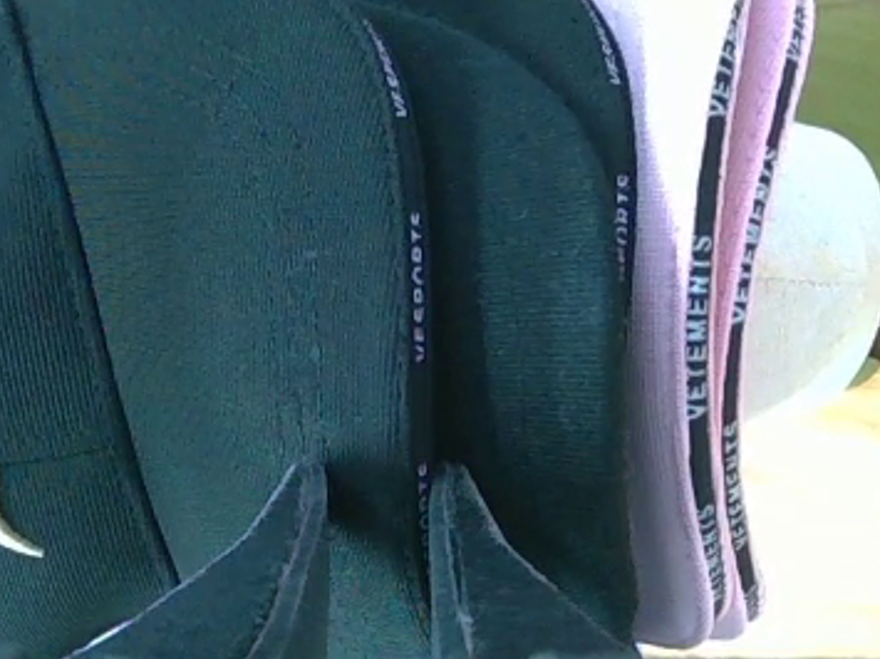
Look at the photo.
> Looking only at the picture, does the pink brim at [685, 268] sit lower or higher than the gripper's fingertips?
higher
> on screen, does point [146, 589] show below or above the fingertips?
below
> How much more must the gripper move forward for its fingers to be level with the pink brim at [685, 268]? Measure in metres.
0.015
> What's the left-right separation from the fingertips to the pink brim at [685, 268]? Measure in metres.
0.042 right
